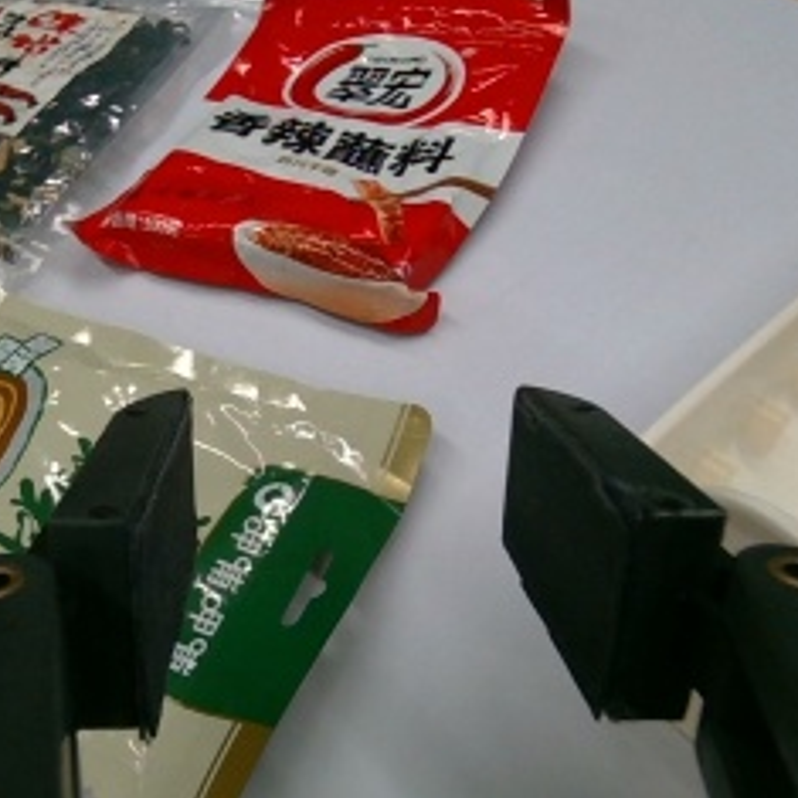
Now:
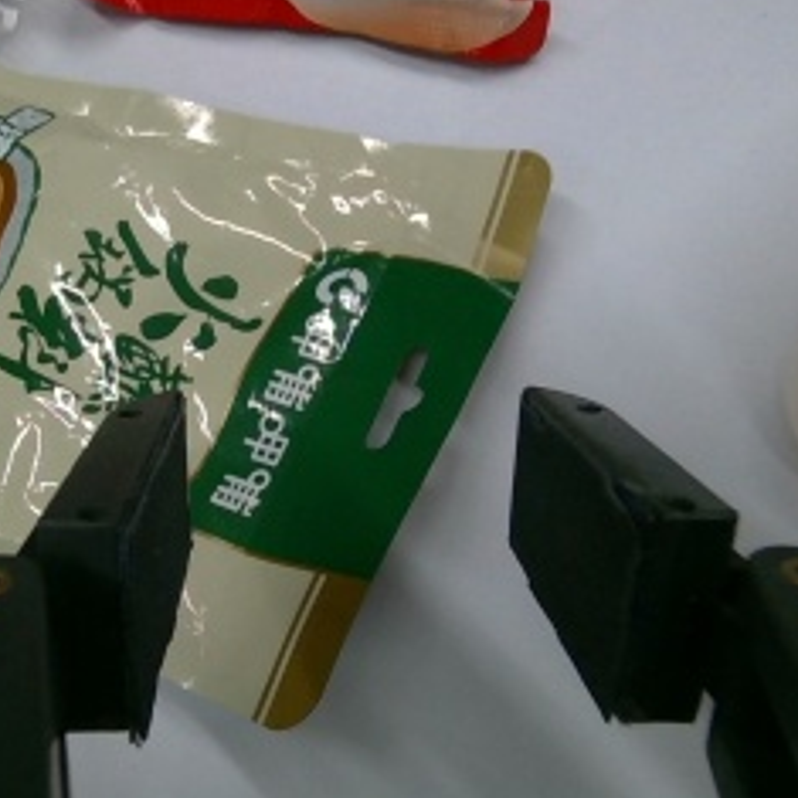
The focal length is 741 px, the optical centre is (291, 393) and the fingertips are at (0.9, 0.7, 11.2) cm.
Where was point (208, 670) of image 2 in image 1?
out of view
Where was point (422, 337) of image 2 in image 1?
[330, 540]
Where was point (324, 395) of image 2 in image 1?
[253, 581]
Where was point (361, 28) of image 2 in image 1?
[303, 298]
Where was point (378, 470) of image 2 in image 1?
[288, 643]
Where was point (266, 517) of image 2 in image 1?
[201, 676]
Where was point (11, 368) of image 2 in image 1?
[7, 543]
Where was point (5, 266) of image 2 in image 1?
[12, 461]
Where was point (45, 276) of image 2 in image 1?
[43, 472]
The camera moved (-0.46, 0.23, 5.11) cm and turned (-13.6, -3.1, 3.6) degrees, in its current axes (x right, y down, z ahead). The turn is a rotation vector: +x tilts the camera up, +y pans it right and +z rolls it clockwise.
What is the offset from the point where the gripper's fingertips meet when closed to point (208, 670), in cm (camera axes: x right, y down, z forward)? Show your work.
Match in image 1: out of view, so can't triangulate
Estimated depth ≈ 12.9 cm
Right of the camera = (x - centre x) · depth / focal length = (208 - 291) · 12.9 / 741 = -1.4 cm
Down from the camera = (y - centre y) · depth / focal length = (670 - 393) · 12.9 / 741 = 4.8 cm
Offset = (right, down, depth) - fingertips = (-1.4, 4.8, 12.9) - (0.9, 0.7, 11.2) = (-2.3, 4.1, 1.7) cm
Between the fingers? no
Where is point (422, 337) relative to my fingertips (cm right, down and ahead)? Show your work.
Match in image 1: (330, 540)
Lens distortion: small
Corrected for the turn = (330, 540) rotated by (13.6, 3.1, -3.6) degrees = (373, 359)
Shift in x = 373 - 422 = -49 px
Pixels from centre = 373 - 291 = 82 px
Depth = (focal length · move right - pixels from centre · move ahead) / shift = (741 · (-0.46) - 82 · 5.11) / (-49) = (-340.86 - 419.02) / (-49) = -759.88 / (-49) = 15.5 cm
Right of the camera = (x - centre x) · depth / focal length = (422 - 291) · 15.5 / 741 = 2.7 cm
Down from the camera = (y - centre y) · depth / focal length = (337 - 393) · 15.5 / 741 = -1.2 cm
Offset = (right, down, depth) - fingertips = (2.7, -1.2, 15.5) - (0.9, 0.7, 11.2) = (1.8, -1.9, 4.3) cm
Between the fingers? no
